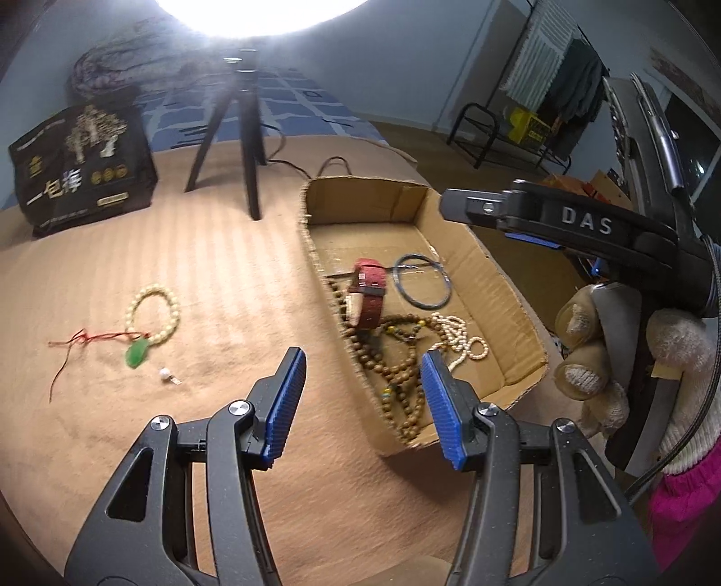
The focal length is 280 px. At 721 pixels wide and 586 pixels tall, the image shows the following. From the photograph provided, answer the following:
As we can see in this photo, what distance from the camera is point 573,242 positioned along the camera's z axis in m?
0.09

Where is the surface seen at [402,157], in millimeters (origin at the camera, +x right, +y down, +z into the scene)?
(88, -273, 549)

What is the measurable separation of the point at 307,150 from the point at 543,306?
980 millimetres

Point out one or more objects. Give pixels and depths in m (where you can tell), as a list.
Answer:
- red cord [83,337]
- cream bead bracelet [153,313]
- tan blanket [216,271]: 0.250 m
- cardboard box [518,334]: 0.240 m

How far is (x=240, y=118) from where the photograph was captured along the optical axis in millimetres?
251

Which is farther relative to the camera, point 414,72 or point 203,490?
point 414,72

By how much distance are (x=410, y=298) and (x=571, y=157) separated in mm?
3045

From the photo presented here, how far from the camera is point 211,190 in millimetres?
323

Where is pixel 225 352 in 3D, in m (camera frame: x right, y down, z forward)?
(-0.112, 0.056, 0.204)

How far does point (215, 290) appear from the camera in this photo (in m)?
0.24

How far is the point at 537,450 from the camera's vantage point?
0.06 m

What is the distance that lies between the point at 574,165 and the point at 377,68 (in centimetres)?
220.3

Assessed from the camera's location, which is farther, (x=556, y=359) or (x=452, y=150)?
(x=452, y=150)

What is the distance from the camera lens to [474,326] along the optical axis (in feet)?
0.93

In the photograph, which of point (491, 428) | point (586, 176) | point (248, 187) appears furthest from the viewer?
point (586, 176)

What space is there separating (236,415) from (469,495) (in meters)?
0.22

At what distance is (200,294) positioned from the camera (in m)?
0.23

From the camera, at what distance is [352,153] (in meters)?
0.48
